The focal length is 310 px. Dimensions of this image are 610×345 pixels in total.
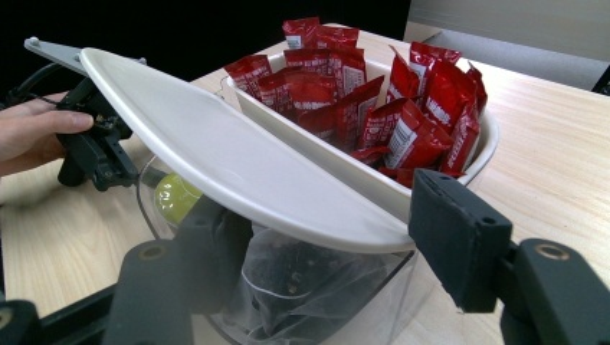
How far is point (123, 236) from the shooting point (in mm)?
303

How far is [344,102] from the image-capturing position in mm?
159

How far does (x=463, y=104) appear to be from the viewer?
0.137 m

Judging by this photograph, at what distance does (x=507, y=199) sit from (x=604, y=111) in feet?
0.658

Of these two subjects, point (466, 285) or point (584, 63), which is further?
point (584, 63)

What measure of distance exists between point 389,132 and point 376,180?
1.84 inches

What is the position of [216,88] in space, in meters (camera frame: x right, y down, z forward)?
(-0.140, -0.137, 0.500)

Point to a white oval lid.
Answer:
[238, 161]

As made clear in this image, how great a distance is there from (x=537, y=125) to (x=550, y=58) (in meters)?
1.206

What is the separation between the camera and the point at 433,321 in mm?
214

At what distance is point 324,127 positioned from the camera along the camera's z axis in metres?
0.171

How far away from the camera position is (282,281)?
0.141 metres

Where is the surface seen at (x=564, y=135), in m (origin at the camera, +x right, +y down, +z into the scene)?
(0.281, -0.040, 0.334)

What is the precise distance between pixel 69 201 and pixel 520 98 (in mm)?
553

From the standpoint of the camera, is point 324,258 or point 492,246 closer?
point 492,246

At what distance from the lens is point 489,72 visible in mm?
445

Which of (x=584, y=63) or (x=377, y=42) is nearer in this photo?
(x=377, y=42)

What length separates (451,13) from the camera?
150.0 cm
